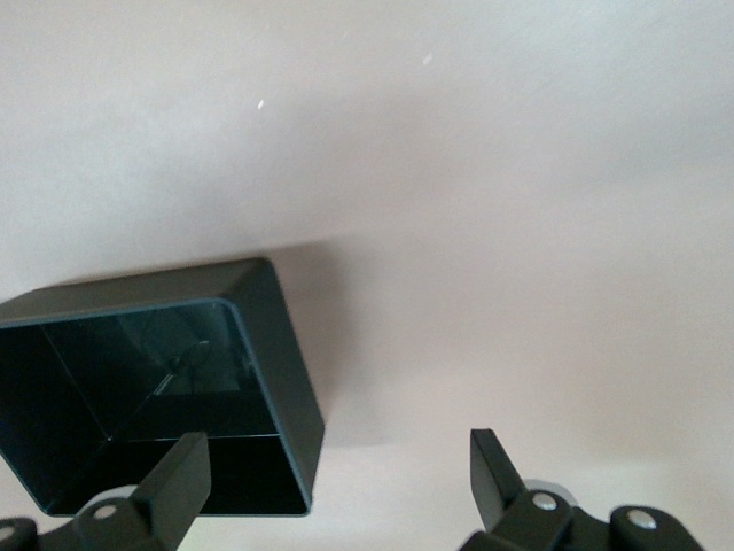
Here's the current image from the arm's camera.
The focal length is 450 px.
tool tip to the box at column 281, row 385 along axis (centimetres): 20.2
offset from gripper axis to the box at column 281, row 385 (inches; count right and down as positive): (-2.4, 2.1)
